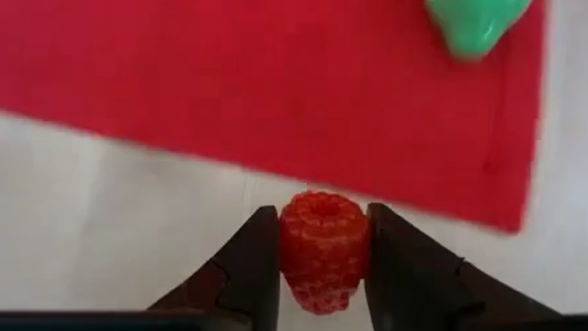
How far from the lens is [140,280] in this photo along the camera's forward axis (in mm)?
110

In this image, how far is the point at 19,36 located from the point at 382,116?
0.354ft

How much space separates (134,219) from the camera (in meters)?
0.113

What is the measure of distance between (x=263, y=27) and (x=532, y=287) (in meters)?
0.101

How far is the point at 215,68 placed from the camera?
123 millimetres

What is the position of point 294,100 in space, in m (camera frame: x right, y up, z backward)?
(0.000, 0.018, -0.122)

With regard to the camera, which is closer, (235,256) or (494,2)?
(235,256)

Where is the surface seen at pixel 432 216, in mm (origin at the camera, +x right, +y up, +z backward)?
(37, -14, -118)

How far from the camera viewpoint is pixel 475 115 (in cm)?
12.5

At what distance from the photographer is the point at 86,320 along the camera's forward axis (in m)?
0.035

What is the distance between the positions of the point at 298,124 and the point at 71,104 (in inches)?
2.54

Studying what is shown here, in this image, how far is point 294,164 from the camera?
0.119m

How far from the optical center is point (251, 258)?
0.247 ft

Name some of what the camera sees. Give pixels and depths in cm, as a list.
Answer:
- small knobbly red raspberry (323, 248): 8.8 cm

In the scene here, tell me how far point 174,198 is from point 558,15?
0.413ft

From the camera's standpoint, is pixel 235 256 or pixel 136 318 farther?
pixel 235 256

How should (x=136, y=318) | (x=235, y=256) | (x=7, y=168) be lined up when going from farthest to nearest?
(x=7, y=168)
(x=235, y=256)
(x=136, y=318)

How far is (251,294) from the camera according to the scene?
6.4cm
